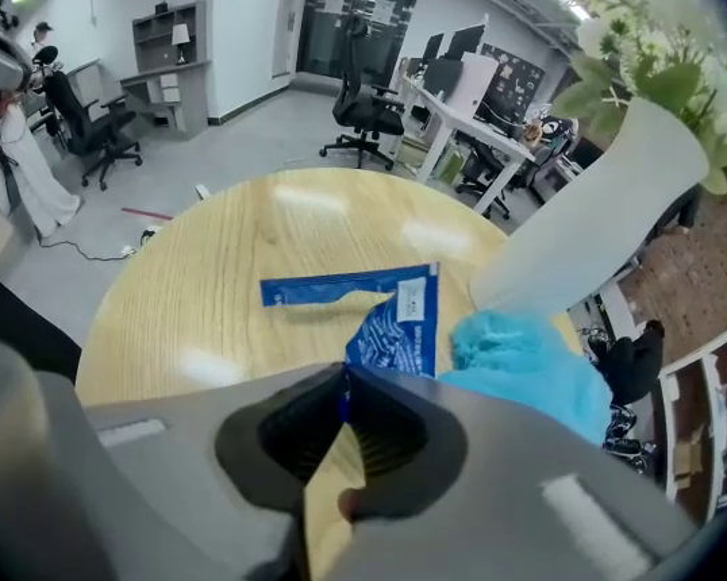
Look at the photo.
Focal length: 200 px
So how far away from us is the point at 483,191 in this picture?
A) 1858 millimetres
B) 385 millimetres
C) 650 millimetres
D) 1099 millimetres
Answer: A
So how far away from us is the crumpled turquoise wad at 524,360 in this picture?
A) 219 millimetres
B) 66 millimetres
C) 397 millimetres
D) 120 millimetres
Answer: D
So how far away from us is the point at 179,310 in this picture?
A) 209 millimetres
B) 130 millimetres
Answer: B
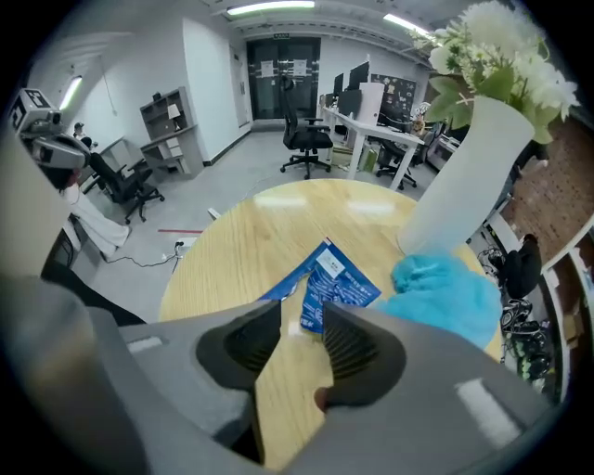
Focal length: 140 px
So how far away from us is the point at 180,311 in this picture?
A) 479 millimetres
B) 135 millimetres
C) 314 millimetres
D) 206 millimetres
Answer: B
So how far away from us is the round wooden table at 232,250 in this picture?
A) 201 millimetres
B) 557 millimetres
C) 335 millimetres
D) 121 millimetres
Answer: A
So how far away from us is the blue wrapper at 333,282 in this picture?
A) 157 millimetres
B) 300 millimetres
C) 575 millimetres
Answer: A
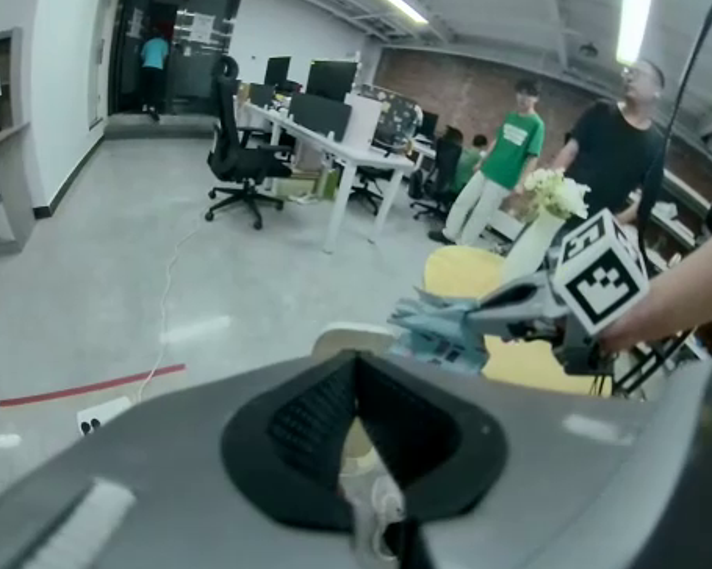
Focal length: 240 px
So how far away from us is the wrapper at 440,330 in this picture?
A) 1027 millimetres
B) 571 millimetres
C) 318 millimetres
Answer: C
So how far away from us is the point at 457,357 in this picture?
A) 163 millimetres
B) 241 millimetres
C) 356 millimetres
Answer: C
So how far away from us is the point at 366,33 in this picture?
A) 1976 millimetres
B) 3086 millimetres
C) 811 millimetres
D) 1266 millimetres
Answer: B
